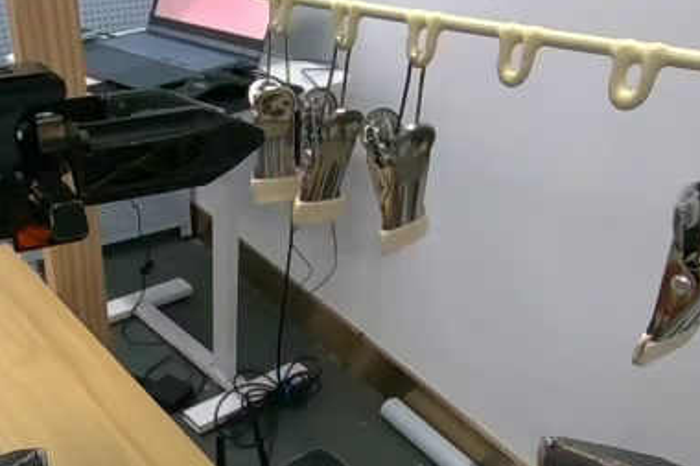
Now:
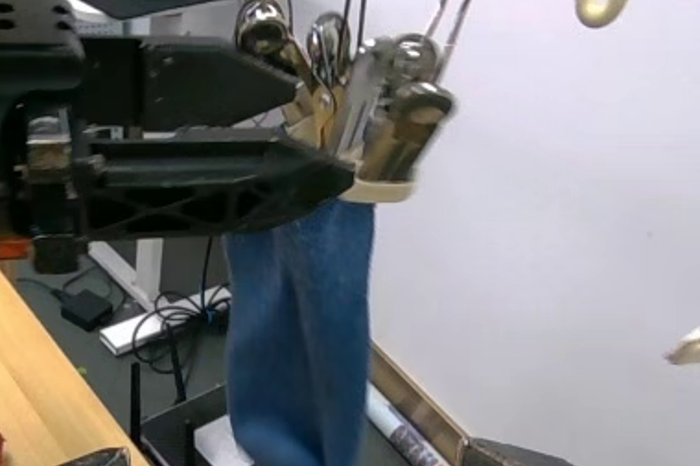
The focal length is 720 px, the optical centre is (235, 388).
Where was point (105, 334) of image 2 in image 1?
[188, 414]
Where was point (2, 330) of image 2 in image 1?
[110, 395]
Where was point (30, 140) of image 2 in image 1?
moved
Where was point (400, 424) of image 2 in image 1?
out of view
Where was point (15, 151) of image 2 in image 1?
moved
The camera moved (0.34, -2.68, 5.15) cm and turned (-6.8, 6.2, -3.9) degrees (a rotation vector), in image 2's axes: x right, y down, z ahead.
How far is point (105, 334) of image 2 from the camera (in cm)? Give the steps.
Match in image 1: (188, 414)
Lens distortion: small
Corrected for the turn = (188, 414) rotated by (6.8, -6.2, 3.9) degrees = (110, 322)
Shift in y = 322 − 334 = -12 px
Pixels from centre = 322 − 388 = -66 px
Depth = (focal length × move down − pixels from centre × move ahead) ÷ shift = (720 × (-2.68) − (-66) × 5.15) ÷ (-12) = (-1929.6 − (-339.9)) ÷ (-12) = -1589.7 ÷ (-12) = 132.5 cm
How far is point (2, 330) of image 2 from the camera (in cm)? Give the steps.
Match in image 1: (110, 395)
Lens distortion: small
Corrected for the turn = (110, 395) rotated by (6.8, -6.2, 3.9) degrees = (29, 297)
Shift in y = 297 − 330 = -33 px
Pixels from centre = 297 − 388 = -91 px
Depth = (focal length × move down − pixels from centre × move ahead) ÷ shift = (720 × (-2.68) − (-91) × 5.15) ÷ (-33) = (-1929.6 − (-468.65)) ÷ (-33) = -1460.95 ÷ (-33) = 44.3 cm
